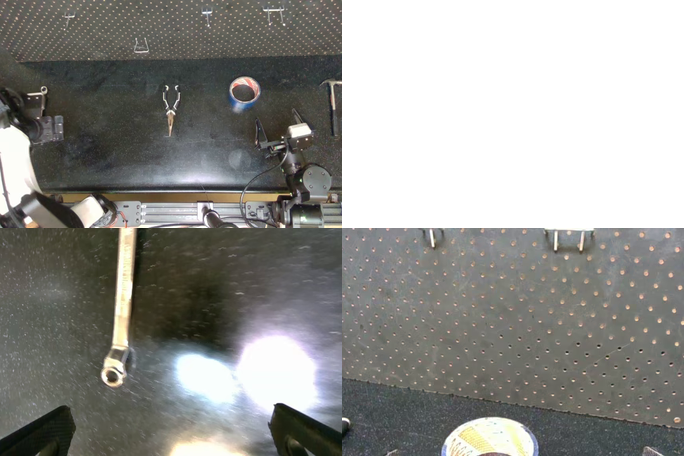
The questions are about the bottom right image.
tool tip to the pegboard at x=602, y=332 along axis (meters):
0.234
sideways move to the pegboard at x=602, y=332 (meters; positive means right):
0.095
